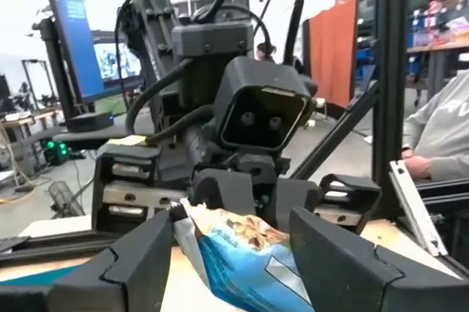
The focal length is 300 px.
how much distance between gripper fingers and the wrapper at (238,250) about 14 millimeters
